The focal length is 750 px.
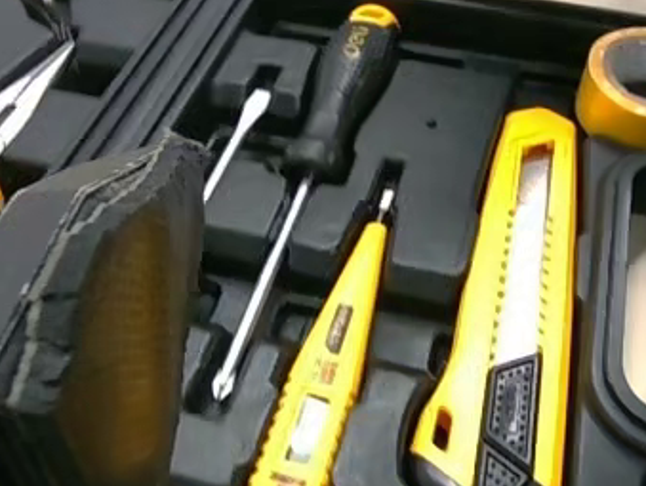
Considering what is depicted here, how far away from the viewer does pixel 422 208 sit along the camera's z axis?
219 millimetres

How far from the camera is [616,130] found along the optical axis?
0.222 m

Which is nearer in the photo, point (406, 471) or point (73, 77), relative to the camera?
point (406, 471)

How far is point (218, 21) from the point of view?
26.3 centimetres

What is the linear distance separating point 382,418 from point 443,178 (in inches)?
3.10

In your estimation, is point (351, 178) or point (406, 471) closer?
point (406, 471)

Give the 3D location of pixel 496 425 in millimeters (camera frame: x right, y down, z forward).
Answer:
(41, 43, 175)

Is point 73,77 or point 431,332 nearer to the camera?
point 431,332

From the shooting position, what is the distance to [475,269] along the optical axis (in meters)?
0.204

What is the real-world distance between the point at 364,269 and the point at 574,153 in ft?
0.255

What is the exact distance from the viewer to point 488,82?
0.252 meters

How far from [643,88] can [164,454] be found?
0.697 feet

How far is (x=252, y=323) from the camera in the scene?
0.205 metres

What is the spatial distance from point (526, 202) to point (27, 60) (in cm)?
16.9

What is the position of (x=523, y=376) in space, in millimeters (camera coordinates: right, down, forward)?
(49, 33, 181)

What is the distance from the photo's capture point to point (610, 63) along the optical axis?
233 mm

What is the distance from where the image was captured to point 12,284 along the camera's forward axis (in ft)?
0.206

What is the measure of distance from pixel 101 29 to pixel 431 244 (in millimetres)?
142

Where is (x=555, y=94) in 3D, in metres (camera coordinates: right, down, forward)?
(0.081, -0.052, 0.254)

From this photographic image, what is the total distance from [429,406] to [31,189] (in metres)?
0.131

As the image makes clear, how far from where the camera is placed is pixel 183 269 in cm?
9.0
